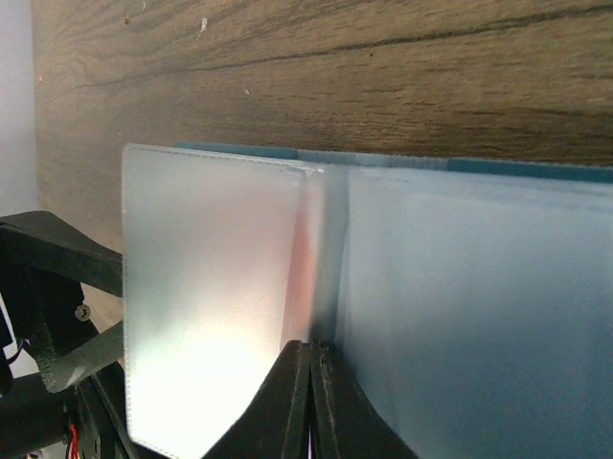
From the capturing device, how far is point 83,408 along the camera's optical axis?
0.29 m

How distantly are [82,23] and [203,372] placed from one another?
0.28 metres

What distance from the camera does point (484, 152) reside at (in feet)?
0.22

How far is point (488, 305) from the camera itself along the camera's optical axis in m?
0.07

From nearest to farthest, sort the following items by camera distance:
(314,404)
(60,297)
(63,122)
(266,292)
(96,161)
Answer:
(314,404)
(266,292)
(60,297)
(96,161)
(63,122)

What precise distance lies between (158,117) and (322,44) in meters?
0.11

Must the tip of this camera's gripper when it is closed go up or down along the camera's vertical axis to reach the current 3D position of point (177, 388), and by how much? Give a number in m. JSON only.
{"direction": "down", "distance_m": 0.019}

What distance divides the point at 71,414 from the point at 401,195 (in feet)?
1.18

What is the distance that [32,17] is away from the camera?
442 mm

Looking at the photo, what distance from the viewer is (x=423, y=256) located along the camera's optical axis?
0.07 metres

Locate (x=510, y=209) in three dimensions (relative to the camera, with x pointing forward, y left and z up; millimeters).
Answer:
(63, -35, 3)

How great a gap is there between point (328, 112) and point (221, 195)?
4.7cm

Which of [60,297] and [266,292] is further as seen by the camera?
[60,297]

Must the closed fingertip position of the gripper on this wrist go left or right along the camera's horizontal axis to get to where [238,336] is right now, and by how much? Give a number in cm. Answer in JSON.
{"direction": "left", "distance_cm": 2.3}

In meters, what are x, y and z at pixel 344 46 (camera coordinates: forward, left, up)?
(0.092, -0.010, 0.045)

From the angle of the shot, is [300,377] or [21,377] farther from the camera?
[21,377]

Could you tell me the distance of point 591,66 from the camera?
0.06 meters

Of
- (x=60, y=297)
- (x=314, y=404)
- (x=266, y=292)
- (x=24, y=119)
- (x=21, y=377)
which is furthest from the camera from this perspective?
(x=24, y=119)

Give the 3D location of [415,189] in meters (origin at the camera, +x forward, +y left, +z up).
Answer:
(0.076, -0.023, 0.008)

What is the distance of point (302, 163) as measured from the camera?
0.10 m

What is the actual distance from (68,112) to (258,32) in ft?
0.94

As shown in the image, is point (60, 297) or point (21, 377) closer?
point (60, 297)

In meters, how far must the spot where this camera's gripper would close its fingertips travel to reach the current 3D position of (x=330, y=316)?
0.01

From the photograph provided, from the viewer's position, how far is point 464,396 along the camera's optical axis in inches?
2.82

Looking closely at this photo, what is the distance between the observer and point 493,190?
6.5 centimetres

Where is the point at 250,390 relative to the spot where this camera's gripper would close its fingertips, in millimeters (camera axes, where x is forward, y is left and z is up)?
(18, 18, -15)

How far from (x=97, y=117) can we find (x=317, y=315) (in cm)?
24.1
